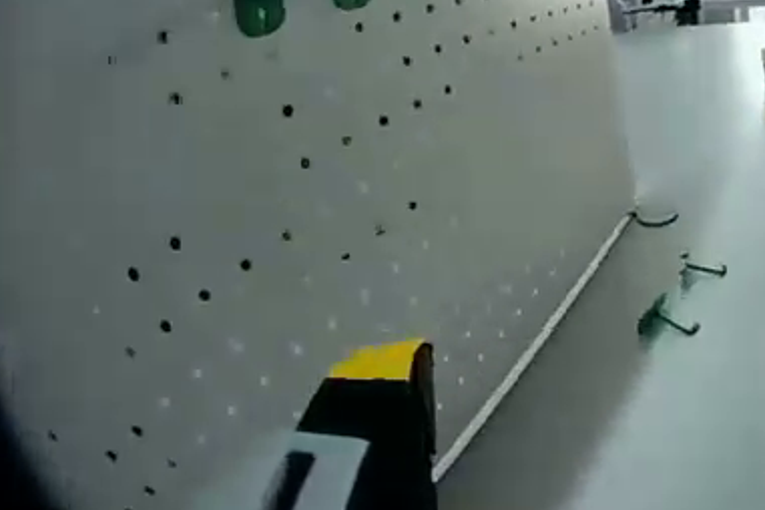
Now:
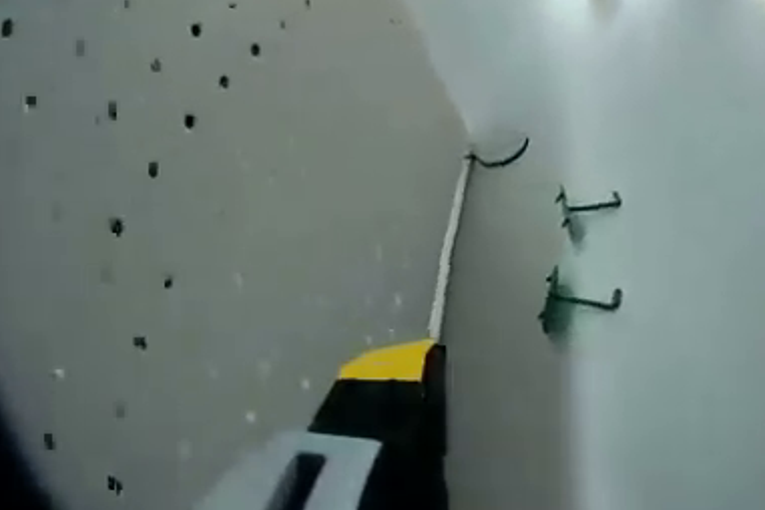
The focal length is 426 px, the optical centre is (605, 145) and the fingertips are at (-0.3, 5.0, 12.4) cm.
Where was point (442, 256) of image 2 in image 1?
[583, 275]
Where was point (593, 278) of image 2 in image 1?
[685, 313]
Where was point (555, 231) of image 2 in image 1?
[673, 275]
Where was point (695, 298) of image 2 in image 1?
[750, 345]
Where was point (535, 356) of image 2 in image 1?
[624, 347]
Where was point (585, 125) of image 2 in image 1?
[724, 215]
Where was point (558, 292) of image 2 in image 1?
[659, 311]
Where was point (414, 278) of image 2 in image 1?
[553, 282]
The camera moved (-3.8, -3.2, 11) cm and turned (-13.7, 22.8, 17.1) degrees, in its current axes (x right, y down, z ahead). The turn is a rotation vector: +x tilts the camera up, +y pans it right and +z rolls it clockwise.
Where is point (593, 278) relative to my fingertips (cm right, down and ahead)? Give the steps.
Match in image 1: (685, 313)
Lens distortion: too large to triangulate
Depth by eye ≈ 26.3 cm
Right of the camera ≈ -0.8 cm
Down from the camera ≈ 8.5 cm
From the fingertips = (right, down, depth) - fingertips = (-0.8, 8.5, 26.3) - (-0.3, 5.0, 12.4) = (-0.5, 3.5, 13.9) cm
Would closing now pinch that exact spot? no
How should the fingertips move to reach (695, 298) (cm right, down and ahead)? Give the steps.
Match in image 1: (750, 345)
Lens distortion: too large to triangulate
Depth by eye ≈ 23.7 cm
Right of the camera ≈ 5.3 cm
Down from the camera ≈ 9.0 cm
From the fingertips = (right, down, depth) - fingertips = (5.3, 9.0, 23.7) - (-0.3, 5.0, 12.4) = (5.6, 4.0, 11.3) cm
Would closing now pinch that exact spot? no
